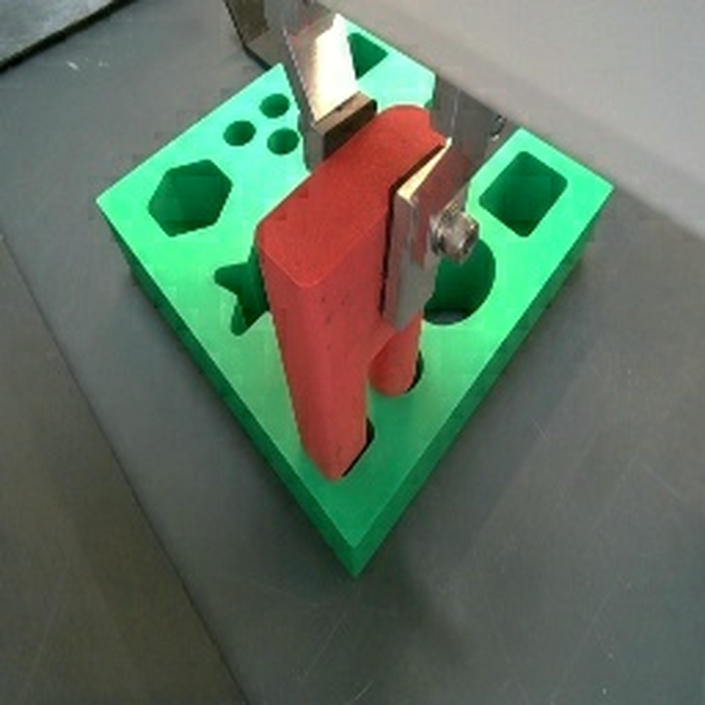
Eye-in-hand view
Question: Checking: how far is the spot at pixel 535,28 from my camera right now, in centimetres? Roughly is fine.
Answer: 6

Question: Checking: how far is the spot at pixel 180,251 from my camera right now, in centimetres? Roughly is fine.
Answer: 25

Question: Checking: how far is the spot at pixel 229,128 from my camera right now, in centimetres? Roughly is fine.
Answer: 30

